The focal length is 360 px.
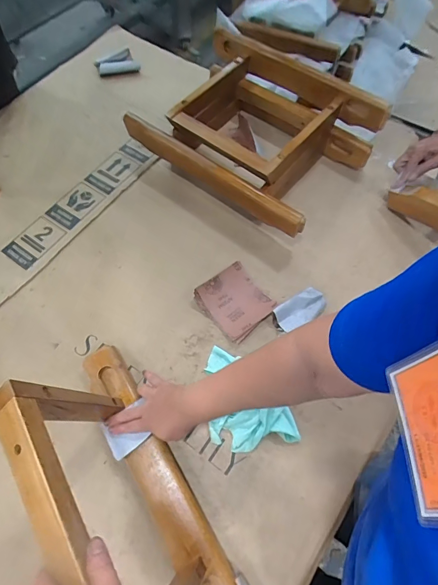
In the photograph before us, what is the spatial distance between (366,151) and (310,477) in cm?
68.9

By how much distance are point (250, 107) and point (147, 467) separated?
876 millimetres

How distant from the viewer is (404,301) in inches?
10.44

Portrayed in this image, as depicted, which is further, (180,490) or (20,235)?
(20,235)

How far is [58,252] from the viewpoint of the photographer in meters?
0.795

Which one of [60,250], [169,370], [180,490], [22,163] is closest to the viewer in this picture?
[180,490]

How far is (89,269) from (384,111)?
71.1 centimetres

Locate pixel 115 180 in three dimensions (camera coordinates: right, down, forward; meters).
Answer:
(-0.265, -0.285, 0.909)

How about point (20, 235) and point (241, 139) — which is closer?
point (20, 235)

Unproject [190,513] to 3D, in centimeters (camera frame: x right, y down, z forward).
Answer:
(-4.5, 35.0, 56.5)

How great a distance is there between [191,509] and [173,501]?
0.033 m

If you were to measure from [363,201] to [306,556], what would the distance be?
0.704m

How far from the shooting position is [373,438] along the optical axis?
2.022 ft

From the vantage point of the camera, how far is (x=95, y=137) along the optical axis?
98.0 cm

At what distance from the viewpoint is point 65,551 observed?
293 millimetres

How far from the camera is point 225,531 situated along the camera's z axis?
57.3cm

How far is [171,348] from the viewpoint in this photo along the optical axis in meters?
0.693

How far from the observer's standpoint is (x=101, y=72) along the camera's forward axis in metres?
1.108

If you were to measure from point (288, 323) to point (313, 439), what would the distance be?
21.3cm

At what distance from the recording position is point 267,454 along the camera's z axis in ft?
2.012

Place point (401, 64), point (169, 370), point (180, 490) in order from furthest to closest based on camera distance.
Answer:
point (401, 64) > point (169, 370) > point (180, 490)

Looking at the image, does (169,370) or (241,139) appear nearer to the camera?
(169,370)

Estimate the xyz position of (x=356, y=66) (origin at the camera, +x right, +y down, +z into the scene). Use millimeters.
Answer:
(569, -930, 1467)
